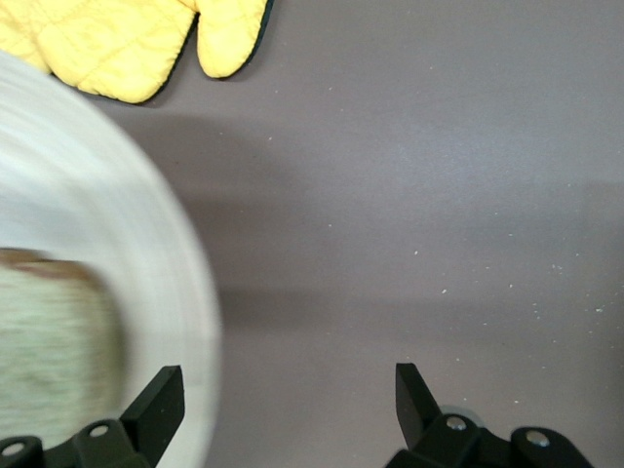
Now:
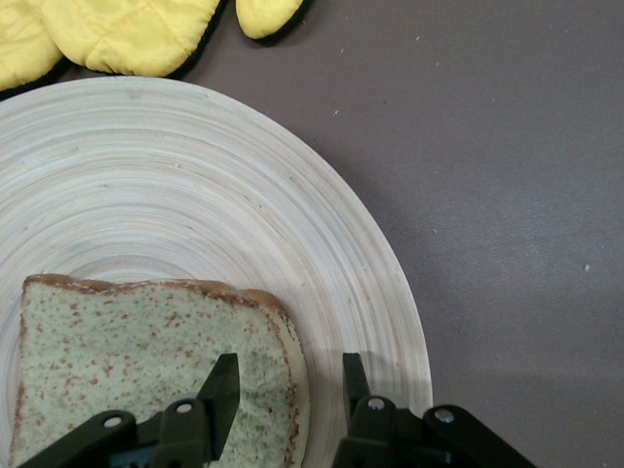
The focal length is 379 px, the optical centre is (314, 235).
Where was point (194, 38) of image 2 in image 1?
[164, 73]
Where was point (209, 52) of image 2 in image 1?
[173, 84]
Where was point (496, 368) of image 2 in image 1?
[358, 307]
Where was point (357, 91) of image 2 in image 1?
[285, 123]
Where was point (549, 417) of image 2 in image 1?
[384, 333]
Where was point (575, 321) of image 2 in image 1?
[405, 281]
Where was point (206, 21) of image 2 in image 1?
[173, 60]
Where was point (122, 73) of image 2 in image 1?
[108, 96]
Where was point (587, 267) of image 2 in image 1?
[416, 251]
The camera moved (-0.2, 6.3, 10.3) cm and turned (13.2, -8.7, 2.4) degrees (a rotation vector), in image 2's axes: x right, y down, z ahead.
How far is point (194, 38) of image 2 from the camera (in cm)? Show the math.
In image 1: (164, 73)
Lens distortion: small
Without the rotation = (164, 73) rotated by (-13.2, 8.7, -2.4) degrees = (230, 178)
Shift in y = 178 - 38 = 140 px
Pixels from centre = 178 - 235 = -57 px
Depth = (focal length * move down - pixels from centre * move ahead) / shift = (379 * 6.3 - (-57) * 10.3) / 140 = (2387.7 - (-587.1)) / 140 = 2974.8 / 140 = 21.2 cm
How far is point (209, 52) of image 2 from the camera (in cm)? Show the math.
In image 1: (173, 84)
Lens distortion: small
Without the rotation = (173, 84) rotated by (-13.2, 8.7, -2.4) degrees = (238, 187)
Shift in y = 187 - 52 = 135 px
Pixels from centre = 187 - 235 = -48 px
Depth = (focal length * move down - pixels from centre * move ahead) / shift = (379 * 6.3 - (-48) * 10.3) / 135 = (2387.7 - (-494.4)) / 135 = 2882.1 / 135 = 21.3 cm
